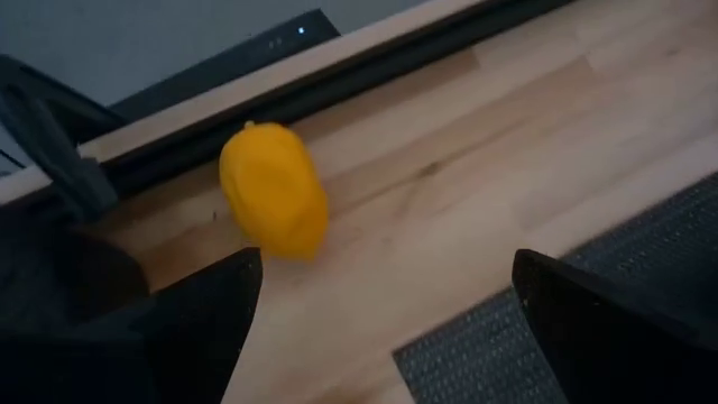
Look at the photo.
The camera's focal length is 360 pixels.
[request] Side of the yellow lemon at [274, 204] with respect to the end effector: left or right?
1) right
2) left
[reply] 2
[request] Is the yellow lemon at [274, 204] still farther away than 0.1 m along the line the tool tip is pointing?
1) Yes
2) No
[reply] 2
